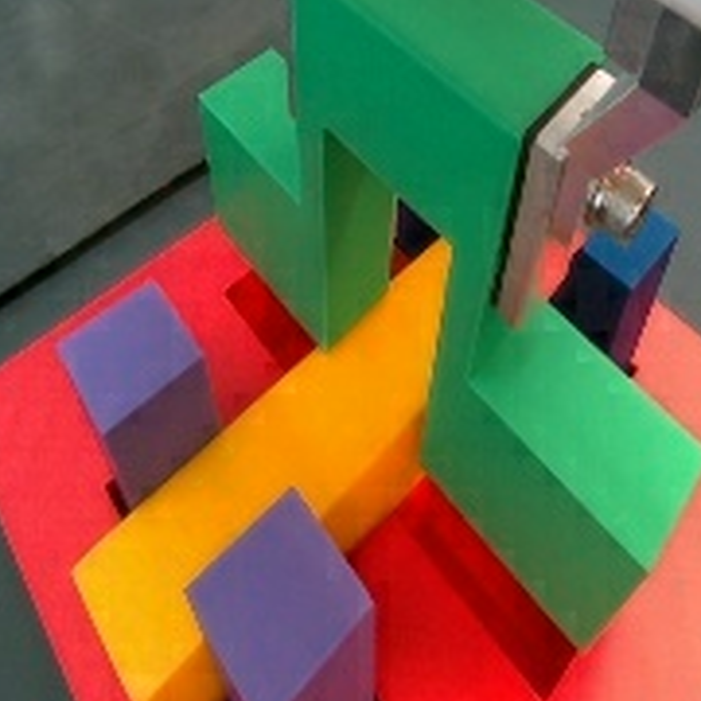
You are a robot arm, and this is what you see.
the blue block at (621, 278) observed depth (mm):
178
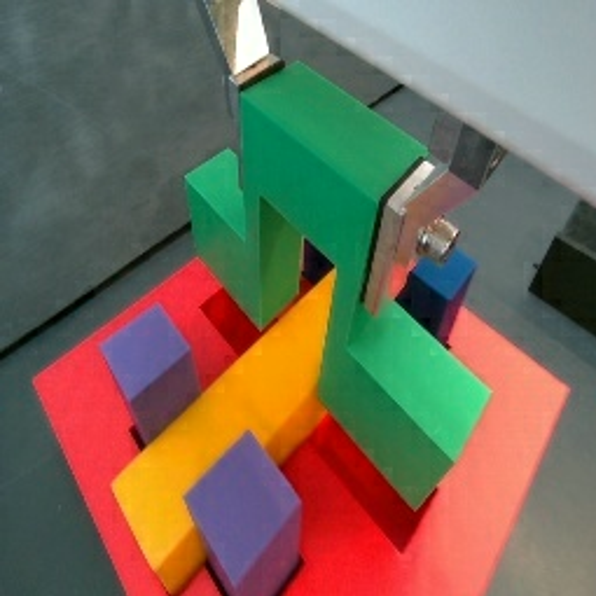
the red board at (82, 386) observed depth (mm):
212
